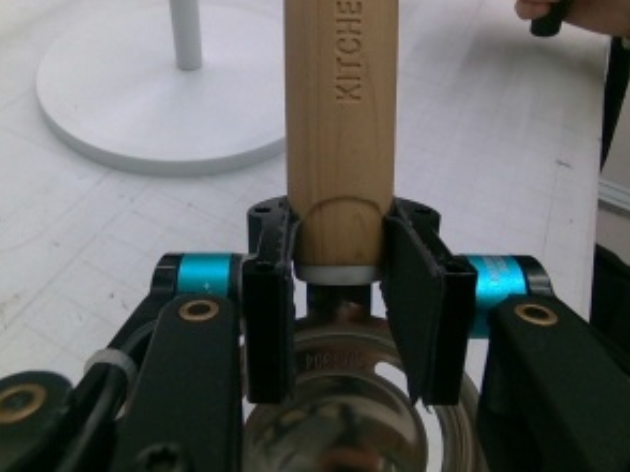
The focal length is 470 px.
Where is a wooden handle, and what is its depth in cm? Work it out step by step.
Position in the image: (339, 95)
Edge pixels: (286, 114), (395, 114)
Span in the image = 395 − 286 = 109 px
True span ≈ 2.3 cm
Depth = focal length × true span ÷ span in the image = 470 × 2.3 ÷ 109 = 9.9 cm
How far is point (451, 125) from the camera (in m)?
0.336
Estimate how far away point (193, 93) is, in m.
0.321
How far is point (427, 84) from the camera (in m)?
0.368
